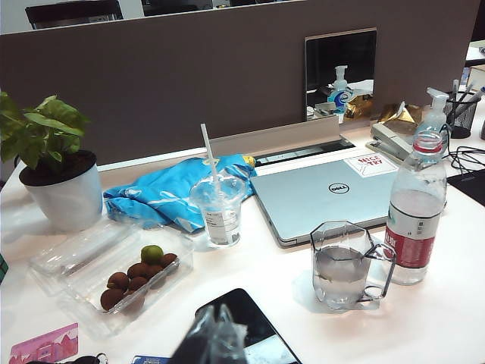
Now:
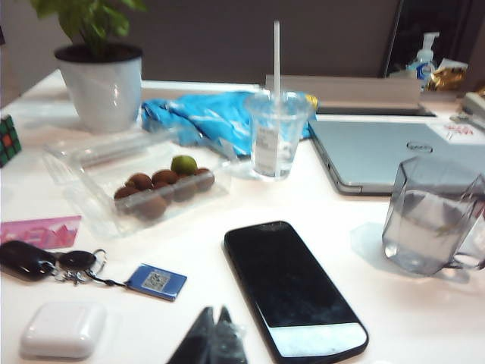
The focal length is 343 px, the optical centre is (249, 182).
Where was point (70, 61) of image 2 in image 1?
[35, 185]
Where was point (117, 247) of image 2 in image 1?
[113, 345]
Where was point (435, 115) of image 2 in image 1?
[353, 145]
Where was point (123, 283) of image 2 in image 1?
out of view
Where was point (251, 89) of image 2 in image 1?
[198, 155]
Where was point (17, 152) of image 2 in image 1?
[6, 271]
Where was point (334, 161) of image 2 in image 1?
[273, 218]
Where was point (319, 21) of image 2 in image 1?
[241, 87]
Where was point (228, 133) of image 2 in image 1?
[184, 212]
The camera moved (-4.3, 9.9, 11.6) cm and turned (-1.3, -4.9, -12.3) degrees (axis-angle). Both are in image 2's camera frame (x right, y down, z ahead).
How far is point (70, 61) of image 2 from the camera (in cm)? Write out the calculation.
Match in image 1: (35, 185)
Lens distortion: small
Corrected for the turn = (35, 185) rotated by (1.3, 4.9, 12.3) degrees = (78, 137)
Parallax in y = 137 − 61 = 76 px
Pixels from centre = 137 − 182 = -45 px
Depth = (focal length × move down − pixels from centre × move ahead) ÷ parallax = (343 × 9.9 − (-45) × 11.6) ÷ 76 = (3395.7 − (-522)) ÷ 76 = 3917.7 ÷ 76 = 51.5 cm
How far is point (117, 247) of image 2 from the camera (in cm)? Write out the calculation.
Match in image 1: (113, 345)
Lens distortion: small
Corrected for the turn = (113, 345) rotated by (1.3, 4.9, 12.3) degrees = (118, 302)
Parallax in y = 302 − 247 = 55 px
Pixels from centre = 302 − 182 = 120 px
Depth = (focal length × move down − pixels from centre × move ahead) ÷ parallax = (343 × 9.9 − 120 × 11.6) ÷ 55 = (3395.7 − 1392) ÷ 55 = 2003.7 ÷ 55 = 36.4 cm
